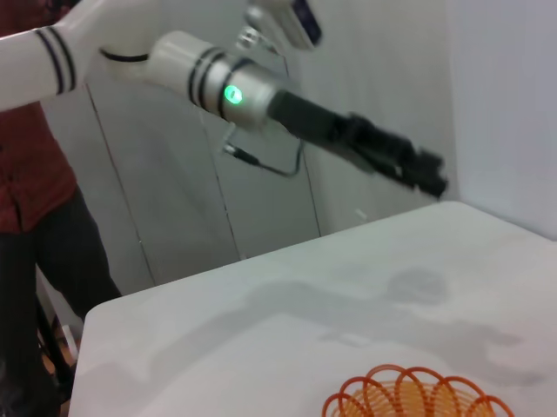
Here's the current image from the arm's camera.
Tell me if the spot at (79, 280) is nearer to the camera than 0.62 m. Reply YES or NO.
NO

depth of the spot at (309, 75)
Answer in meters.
1.68 m

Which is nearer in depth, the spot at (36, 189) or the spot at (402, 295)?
The spot at (402, 295)

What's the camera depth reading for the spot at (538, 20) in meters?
0.59 m

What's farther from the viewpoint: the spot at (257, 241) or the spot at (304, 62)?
The spot at (257, 241)

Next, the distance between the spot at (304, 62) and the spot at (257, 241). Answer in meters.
0.73 m

